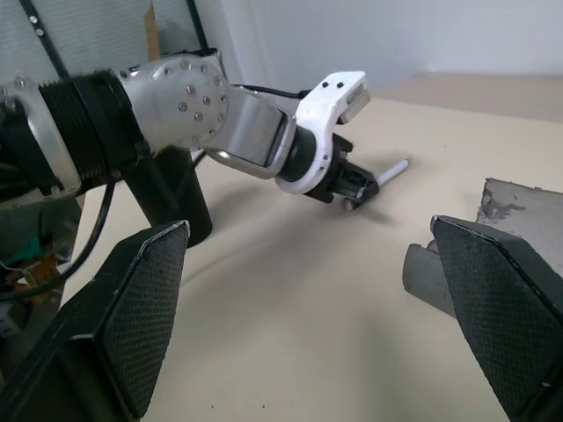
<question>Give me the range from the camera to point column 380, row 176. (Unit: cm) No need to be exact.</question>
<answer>Approximately 37cm.</answer>
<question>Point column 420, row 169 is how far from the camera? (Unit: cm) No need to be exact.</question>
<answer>Approximately 38cm.</answer>
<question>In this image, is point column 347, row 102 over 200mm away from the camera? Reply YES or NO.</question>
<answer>YES.</answer>
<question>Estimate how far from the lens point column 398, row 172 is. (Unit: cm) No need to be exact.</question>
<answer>Approximately 38cm.</answer>
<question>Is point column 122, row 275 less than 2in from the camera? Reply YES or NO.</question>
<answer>NO.</answer>
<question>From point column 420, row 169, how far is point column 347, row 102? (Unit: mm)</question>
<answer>Approximately 139mm.</answer>
